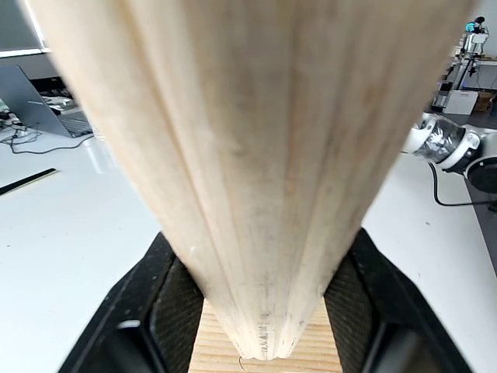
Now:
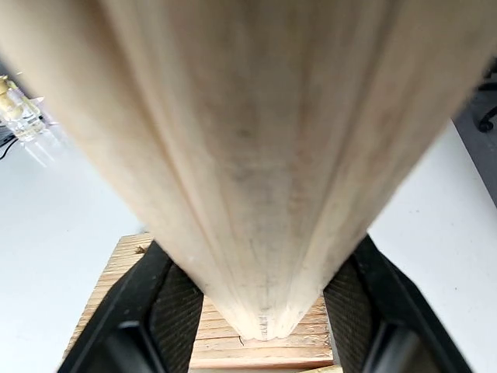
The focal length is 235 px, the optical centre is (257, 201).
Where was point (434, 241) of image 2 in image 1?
hidden
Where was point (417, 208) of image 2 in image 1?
[442, 312]
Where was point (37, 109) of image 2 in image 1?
hidden
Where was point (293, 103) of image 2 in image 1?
moved
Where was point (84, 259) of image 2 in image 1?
hidden
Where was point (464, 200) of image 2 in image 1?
[485, 316]
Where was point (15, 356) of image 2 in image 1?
[59, 348]
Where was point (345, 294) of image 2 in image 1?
on the gripper
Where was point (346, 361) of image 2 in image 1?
on the gripper
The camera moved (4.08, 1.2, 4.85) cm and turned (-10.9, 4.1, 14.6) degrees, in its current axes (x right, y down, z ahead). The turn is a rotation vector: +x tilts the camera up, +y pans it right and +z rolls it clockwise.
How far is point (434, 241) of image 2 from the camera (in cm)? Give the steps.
Same point in image 1: hidden, so can't triangulate
Depth by eye: about 22.8 cm
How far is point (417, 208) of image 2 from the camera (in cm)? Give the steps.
Same point in image 1: (442, 312)
Lens distortion: small
With the camera's turn undone = (442, 312) rotated by (10.9, -4.1, -14.6) degrees = (422, 216)
Disparity in y = 216 - 208 = 8 px, too small to triangulate
Depth by eye: about 25.5 cm
